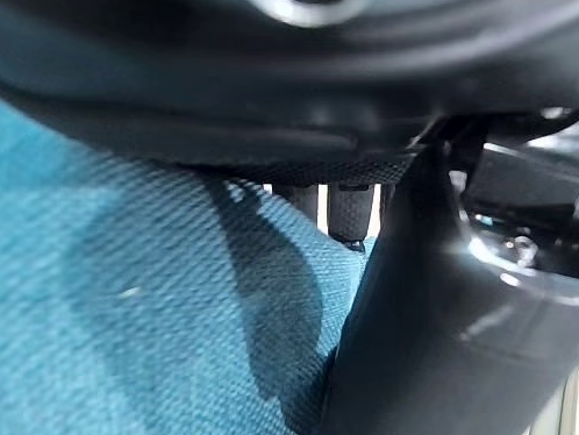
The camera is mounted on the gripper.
Q: How far back from the lens is pixel 151,428 in metres?
A: Its depth is about 0.067 m.
Q: How far do you reckon pixel 307,373 is from pixel 151,428 in metres?
A: It's about 0.032 m.
Q: Say the depth of pixel 548,182. I need it in metres.
A: About 0.058 m.
Q: What is the depth value of pixel 145,197 in metres?
A: Roughly 0.075 m.
Q: Do you think pixel 521,202 or pixel 307,373 is closer to the camera?
A: Pixel 521,202 is nearer the lens.
Q: So how far is pixel 443,378 from pixel 145,197 in metres?
A: 0.067 m
